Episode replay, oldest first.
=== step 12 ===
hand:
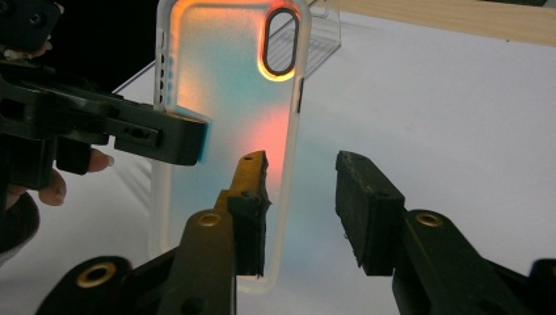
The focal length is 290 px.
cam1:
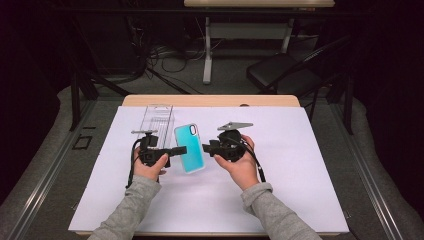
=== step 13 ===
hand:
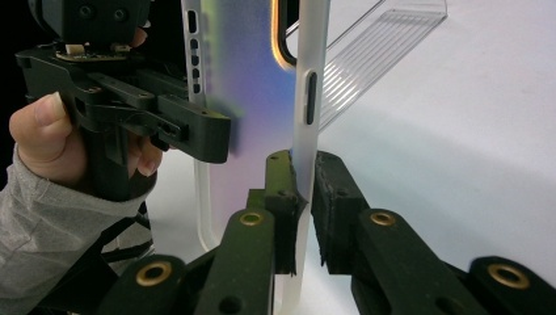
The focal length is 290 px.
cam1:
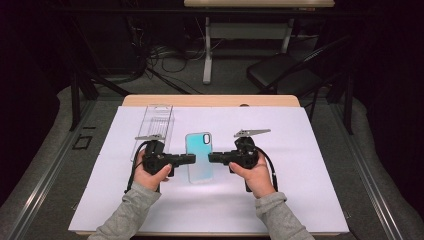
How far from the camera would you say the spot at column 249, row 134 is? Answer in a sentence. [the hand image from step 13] The depth of the spot at column 249, row 134 is 124 millimetres.
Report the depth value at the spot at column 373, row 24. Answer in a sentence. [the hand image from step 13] The spot at column 373, row 24 appears at a camera distance of 390 millimetres.
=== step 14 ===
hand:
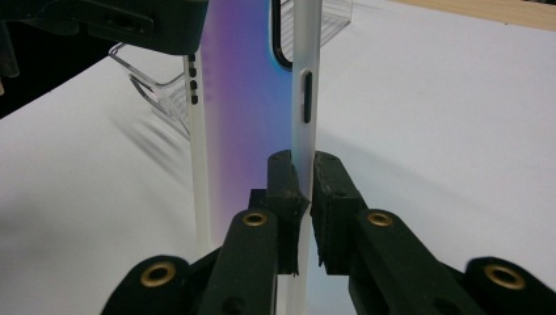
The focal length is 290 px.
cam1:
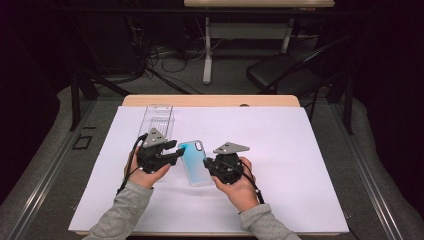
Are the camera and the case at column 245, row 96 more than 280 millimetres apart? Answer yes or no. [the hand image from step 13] no
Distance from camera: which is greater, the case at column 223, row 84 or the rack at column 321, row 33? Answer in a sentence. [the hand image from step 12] Depth comparison of the case at column 223, row 84 and the rack at column 321, row 33: the farther is the rack.
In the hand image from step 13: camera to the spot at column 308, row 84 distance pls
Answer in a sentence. The camera is separated from the spot at column 308, row 84 by 68 millimetres.
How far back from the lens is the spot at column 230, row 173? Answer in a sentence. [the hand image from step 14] The distance from the camera to the spot at column 230, row 173 comes out to 135 millimetres.
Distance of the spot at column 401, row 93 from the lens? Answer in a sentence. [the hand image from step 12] The distance from the camera to the spot at column 401, row 93 comes out to 274 millimetres.
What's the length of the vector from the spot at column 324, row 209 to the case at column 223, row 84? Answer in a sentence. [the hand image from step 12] The estimated distance from the case at column 223, row 84 to the spot at column 324, row 209 is 131 millimetres.
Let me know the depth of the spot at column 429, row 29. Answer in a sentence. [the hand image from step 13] The camera depth at the spot at column 429, row 29 is 322 millimetres.
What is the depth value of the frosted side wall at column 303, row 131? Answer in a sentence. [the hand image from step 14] In camera coordinates, the frosted side wall at column 303, row 131 has a depth of 76 millimetres.
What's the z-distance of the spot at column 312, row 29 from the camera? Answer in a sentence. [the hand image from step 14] From where the picture was taken, the spot at column 312, row 29 is about 65 millimetres away.
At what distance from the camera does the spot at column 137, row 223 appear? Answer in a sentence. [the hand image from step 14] The range from the camera to the spot at column 137, row 223 is 227 millimetres.
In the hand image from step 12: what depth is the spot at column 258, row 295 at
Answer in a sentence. The spot at column 258, row 295 is at a depth of 201 millimetres.
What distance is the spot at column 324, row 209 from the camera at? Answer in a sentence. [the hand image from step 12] From where the picture was taken, the spot at column 324, row 209 is about 226 millimetres away.
